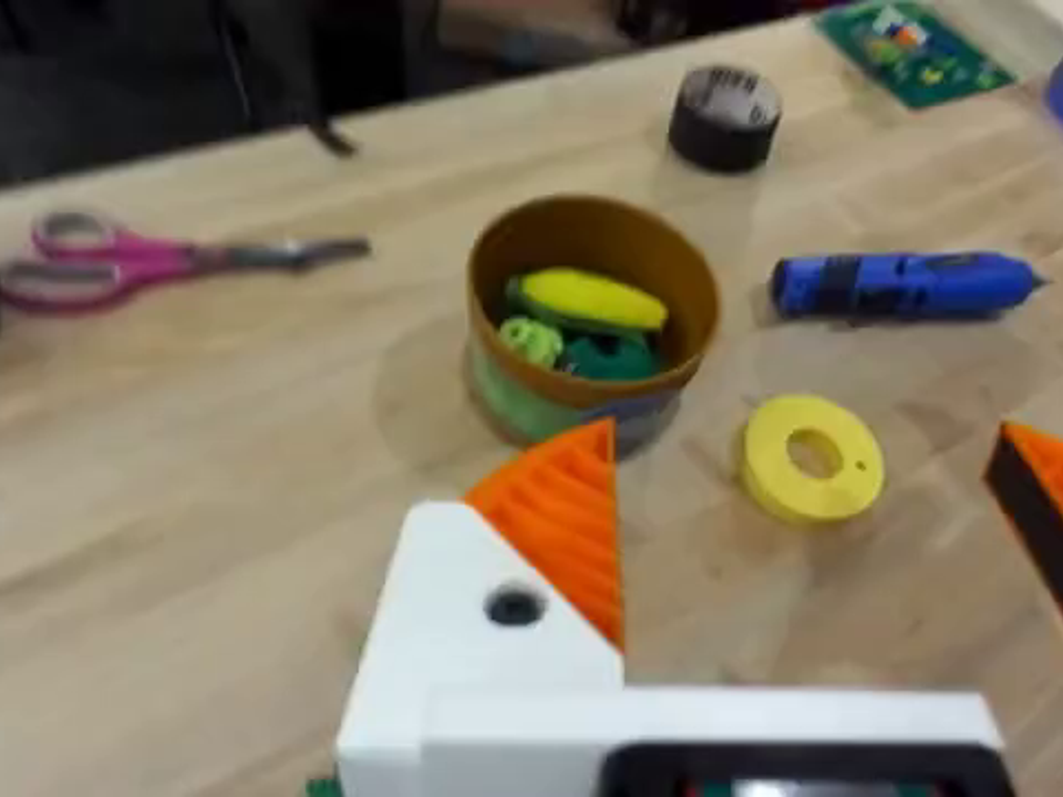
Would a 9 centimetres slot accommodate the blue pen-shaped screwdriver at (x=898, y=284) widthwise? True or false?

true

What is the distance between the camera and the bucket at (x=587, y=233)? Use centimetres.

49 centimetres

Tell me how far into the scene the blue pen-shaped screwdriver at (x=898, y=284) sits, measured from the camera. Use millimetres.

565 millimetres

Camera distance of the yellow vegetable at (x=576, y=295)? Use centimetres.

46 centimetres

